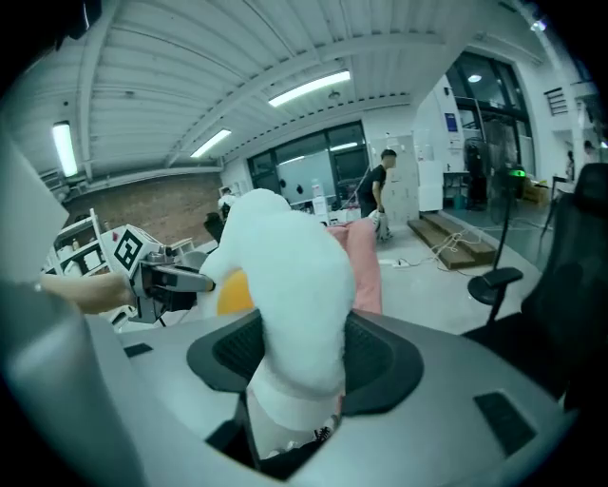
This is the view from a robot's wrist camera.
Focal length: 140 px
The distance from the camera to the surface at (426,204) is 234 cm.
The distance separating the surface at (426,204) and the surface at (300,199) is roughly 312 cm.
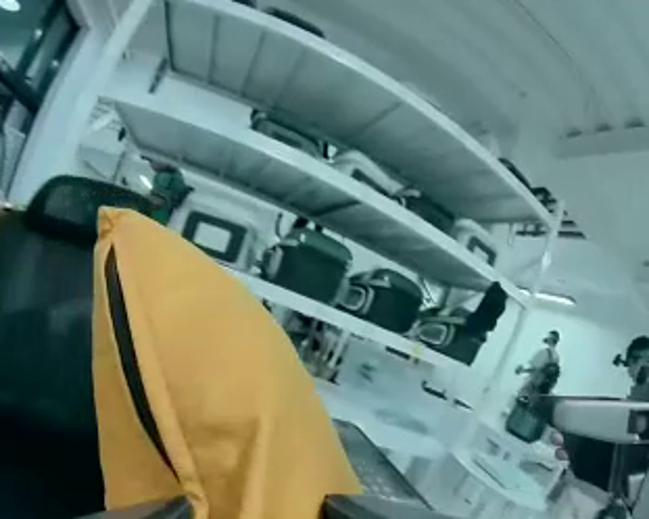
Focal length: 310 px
The distance from the camera to the surface at (426,428) is 135 cm.
The distance separating the surface at (407,207) and the surface at (395,292) is roughly 38 cm.
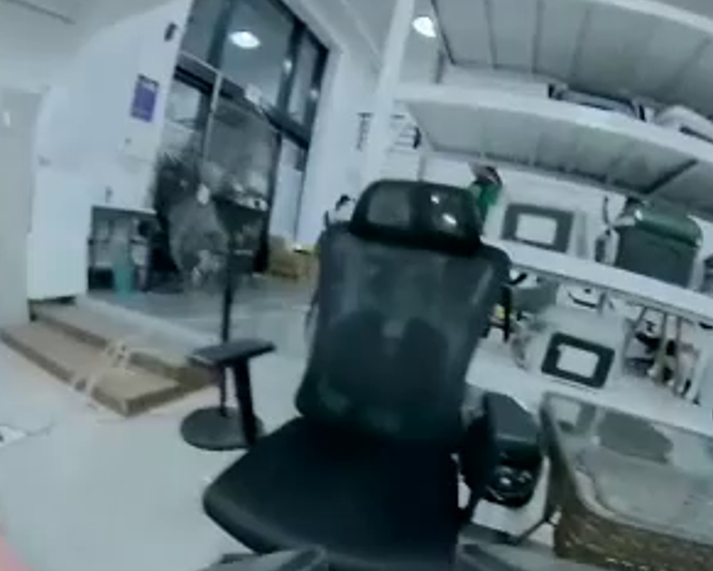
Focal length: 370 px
The distance from the camera to the surface at (153,221) is 373 cm.
The distance separating the surface at (665,295) and the surface at (153,221) is roughly 420 cm.
